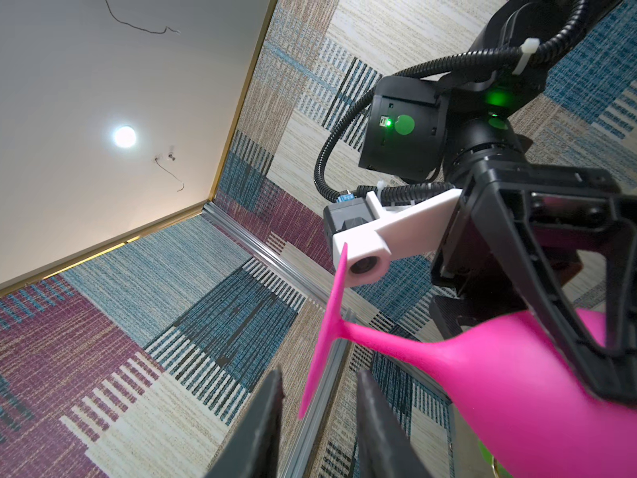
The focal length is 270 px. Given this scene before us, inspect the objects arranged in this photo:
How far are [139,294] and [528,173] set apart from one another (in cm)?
67.8

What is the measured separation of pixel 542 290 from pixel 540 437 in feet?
0.158

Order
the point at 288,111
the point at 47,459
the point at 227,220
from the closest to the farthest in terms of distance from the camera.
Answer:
the point at 47,459 → the point at 288,111 → the point at 227,220

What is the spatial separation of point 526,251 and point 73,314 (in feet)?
2.177

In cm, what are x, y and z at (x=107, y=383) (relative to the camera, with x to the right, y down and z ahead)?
(-35.1, 22.4, 45.1)

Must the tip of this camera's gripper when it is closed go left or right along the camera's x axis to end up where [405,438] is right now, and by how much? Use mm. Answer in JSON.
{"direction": "right", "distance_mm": 21}

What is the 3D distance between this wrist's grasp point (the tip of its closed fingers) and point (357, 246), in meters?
0.079

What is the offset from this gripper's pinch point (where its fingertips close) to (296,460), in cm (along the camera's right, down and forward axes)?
(-3.7, 31.4, 38.4)

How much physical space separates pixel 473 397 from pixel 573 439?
0.030 m

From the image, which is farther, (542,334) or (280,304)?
(280,304)

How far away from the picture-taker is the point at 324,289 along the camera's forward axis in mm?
864

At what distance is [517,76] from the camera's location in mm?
185

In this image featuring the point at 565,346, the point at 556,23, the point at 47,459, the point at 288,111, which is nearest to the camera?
the point at 565,346

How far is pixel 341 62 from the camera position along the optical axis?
1.979 feet

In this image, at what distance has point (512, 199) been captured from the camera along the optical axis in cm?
12.1

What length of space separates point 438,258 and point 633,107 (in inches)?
24.41

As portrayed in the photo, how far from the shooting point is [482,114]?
216mm

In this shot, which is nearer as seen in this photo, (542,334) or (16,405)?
(542,334)

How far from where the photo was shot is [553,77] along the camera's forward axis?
0.504m

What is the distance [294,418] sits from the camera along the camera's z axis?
0.581 metres

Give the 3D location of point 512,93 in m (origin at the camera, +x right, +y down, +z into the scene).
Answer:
(0.144, -0.101, 0.196)

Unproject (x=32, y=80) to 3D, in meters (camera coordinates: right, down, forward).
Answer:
(-1.221, -0.632, 1.118)

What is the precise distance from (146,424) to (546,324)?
561 mm

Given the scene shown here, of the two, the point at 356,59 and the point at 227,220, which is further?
the point at 227,220

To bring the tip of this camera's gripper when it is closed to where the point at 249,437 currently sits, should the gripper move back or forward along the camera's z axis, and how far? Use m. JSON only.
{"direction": "back", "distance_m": 0.030}

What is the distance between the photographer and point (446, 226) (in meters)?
0.177

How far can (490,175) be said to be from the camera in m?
0.130
